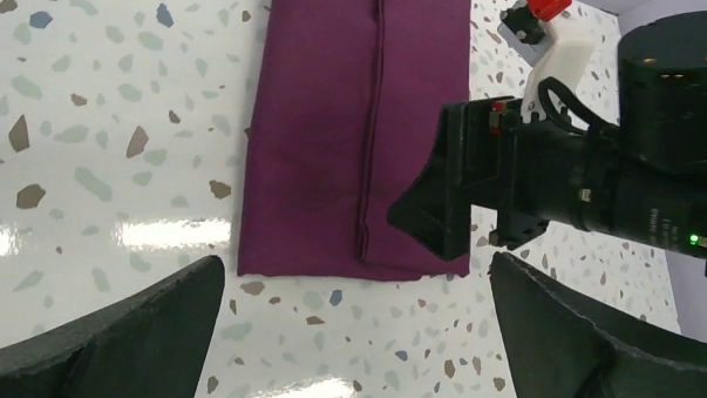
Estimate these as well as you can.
[INFO] forward end effector travel left to the cloth located at (366,55) (centimetres): 32.7
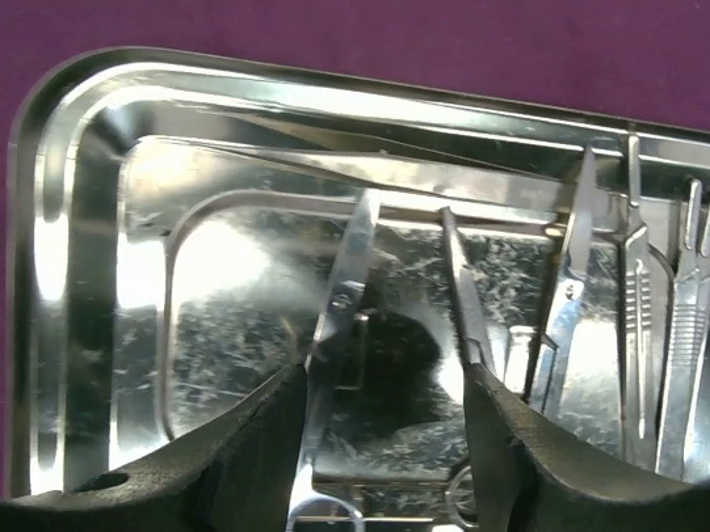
[INFO] forward end effector travel left to the scissors located at (348,277) (centimetres): 2.8
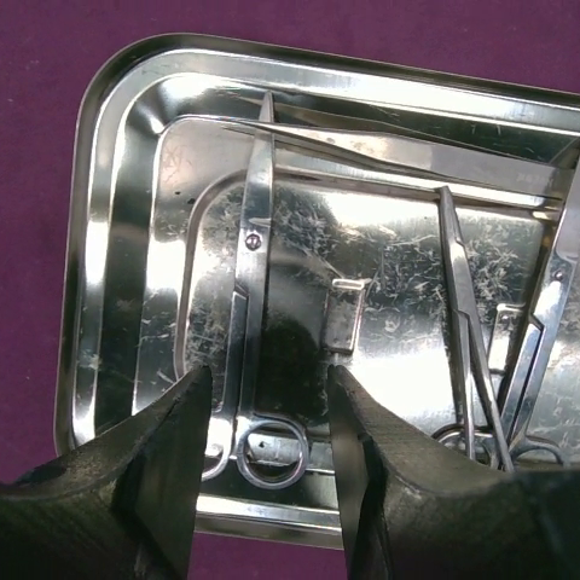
[INFO] forward end effector travel left to the tray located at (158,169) (centimetres): 5.6
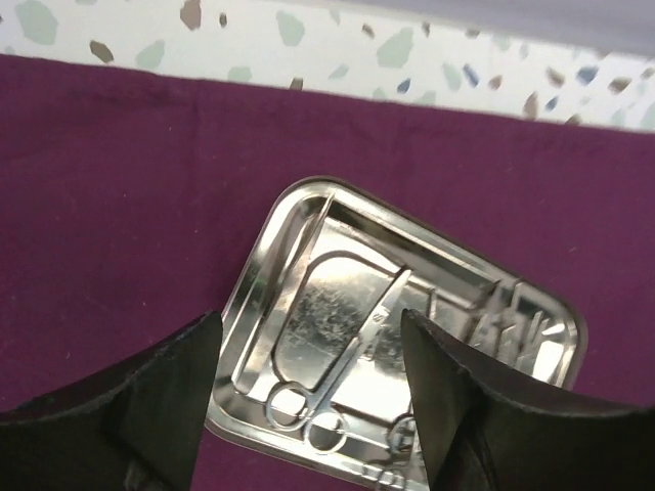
[INFO] forward end effector travel left to the tray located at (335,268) (centimetres): 7.5
